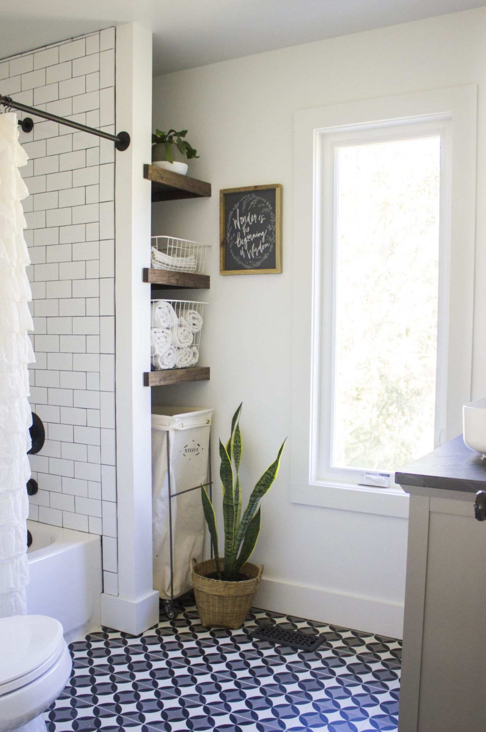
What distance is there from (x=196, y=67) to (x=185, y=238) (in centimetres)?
80

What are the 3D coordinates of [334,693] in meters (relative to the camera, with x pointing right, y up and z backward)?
(0.32, -1.16, -2.29)

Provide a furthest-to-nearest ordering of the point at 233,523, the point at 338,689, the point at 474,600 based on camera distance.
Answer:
1. the point at 233,523
2. the point at 338,689
3. the point at 474,600

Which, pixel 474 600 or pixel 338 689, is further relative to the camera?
pixel 338 689

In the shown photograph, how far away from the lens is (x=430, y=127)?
2611 millimetres

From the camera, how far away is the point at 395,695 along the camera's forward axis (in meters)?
2.28

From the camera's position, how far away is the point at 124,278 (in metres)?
2.66

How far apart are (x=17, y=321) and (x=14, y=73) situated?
1.53 metres

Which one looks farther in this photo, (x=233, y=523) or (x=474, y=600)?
(x=233, y=523)

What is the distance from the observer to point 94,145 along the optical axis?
272 centimetres

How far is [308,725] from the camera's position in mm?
2107

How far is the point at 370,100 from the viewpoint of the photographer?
266 cm

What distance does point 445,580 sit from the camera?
5.04ft

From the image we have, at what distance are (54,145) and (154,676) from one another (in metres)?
2.20

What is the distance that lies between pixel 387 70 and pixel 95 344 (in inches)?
65.0

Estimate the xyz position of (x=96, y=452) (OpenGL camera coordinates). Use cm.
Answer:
(-63, -37, -278)

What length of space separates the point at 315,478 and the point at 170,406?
800 mm

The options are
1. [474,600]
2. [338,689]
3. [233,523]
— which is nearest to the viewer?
[474,600]

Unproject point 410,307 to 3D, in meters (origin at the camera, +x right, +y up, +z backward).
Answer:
(0.70, 0.24, -2.72)

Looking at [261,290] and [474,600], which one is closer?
[474,600]

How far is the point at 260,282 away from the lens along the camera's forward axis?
9.68ft

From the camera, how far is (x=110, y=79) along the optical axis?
2668 mm

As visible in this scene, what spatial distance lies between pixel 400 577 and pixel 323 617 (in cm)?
40
